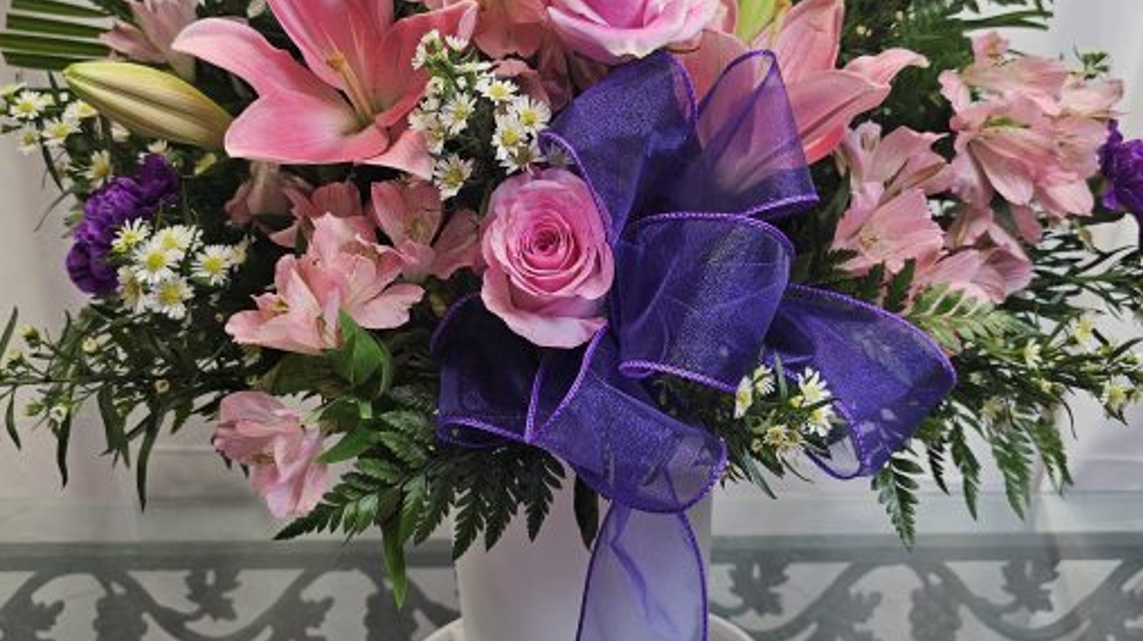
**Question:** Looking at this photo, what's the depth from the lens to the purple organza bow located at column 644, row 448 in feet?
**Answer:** Its depth is about 4.3 ft.

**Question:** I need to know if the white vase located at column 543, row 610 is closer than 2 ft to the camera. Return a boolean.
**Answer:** False

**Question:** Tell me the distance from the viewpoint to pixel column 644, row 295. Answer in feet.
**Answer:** Roughly 4.4 ft.

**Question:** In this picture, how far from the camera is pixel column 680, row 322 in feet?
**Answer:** Pixel column 680, row 322 sits about 4.4 ft away.

